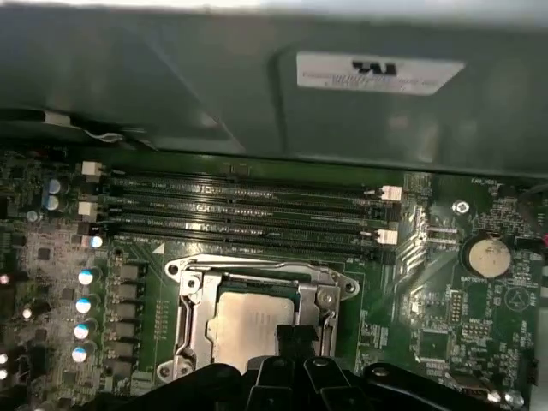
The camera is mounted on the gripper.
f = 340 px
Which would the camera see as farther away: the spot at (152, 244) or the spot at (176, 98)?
The spot at (152, 244)
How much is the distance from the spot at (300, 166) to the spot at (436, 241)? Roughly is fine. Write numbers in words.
Eighty-one millimetres
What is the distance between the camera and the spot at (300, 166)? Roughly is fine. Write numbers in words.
One hundred eighty millimetres
